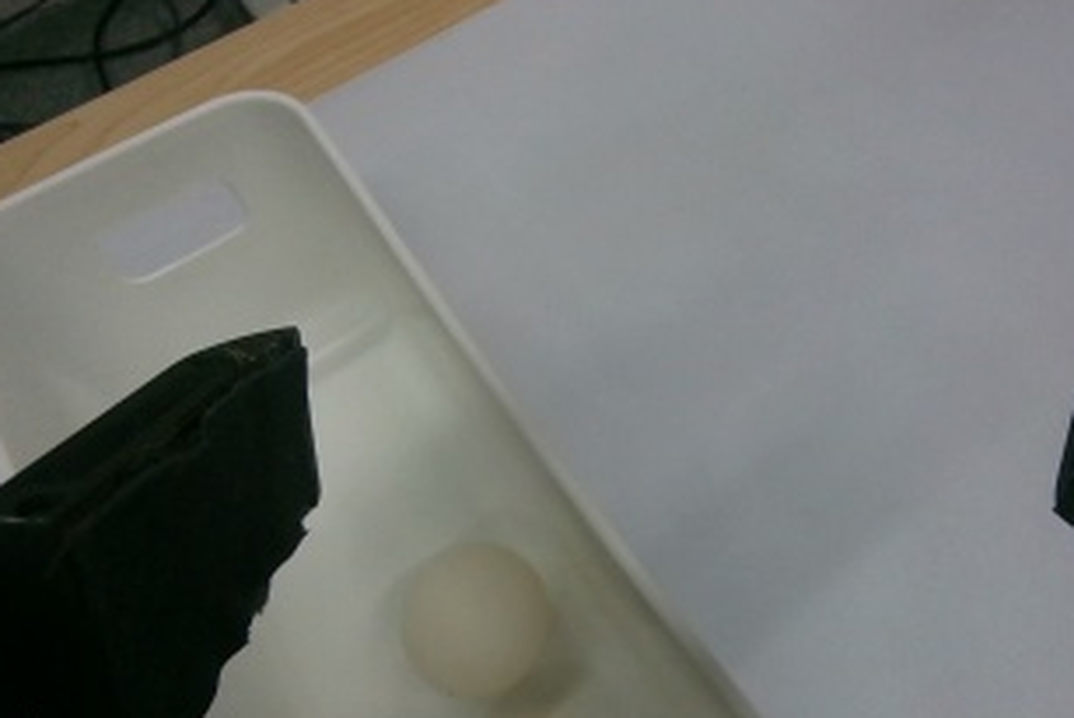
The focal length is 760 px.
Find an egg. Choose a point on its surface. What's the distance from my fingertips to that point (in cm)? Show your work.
Where the fingertips would meet: at (680, 384), depth: about 11.4 cm
Egg: at (477, 611), depth: about 22.3 cm
Ahead = object depth - fingertip depth = 22.3 - 11.4 = 10.9 cm
Right of the fingertips: about -5.0 cm
Down from the fingertips: about 7.4 cm
Distance = sqrt(ahead^2 + right^2 + down^2) = sqrt(10.9^2 + (-5.0)^2 + 7.4^2) = 14.1 cm
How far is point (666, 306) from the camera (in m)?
0.28
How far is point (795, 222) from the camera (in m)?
0.30
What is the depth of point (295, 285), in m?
0.26
